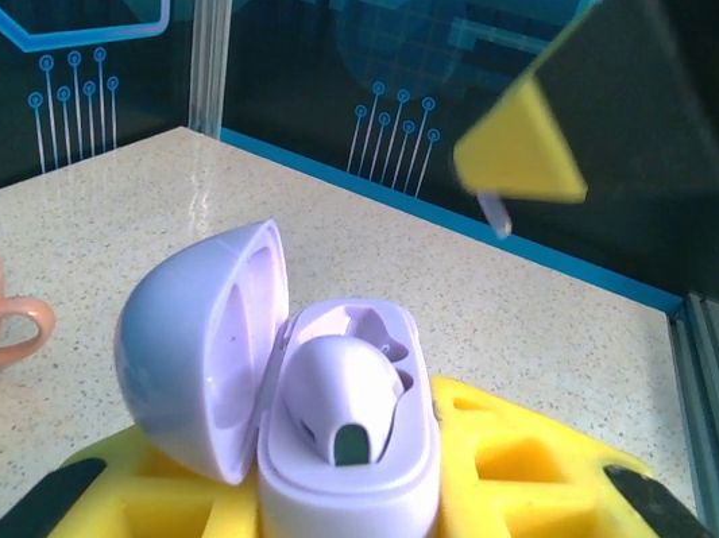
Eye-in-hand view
Input: To make the lilac earbud at 340,386's bounding box enclose the lid as well, do you extend it on the left or right side?
Output: left
Input: If you pull the lid toward the centre of the photo, on which side of it are you, left or right?
Output: right
Input: If the gripper is at the image centre, which way, left or right, must it move in the image to reach the lilac charging case at 205,339?
Output: left
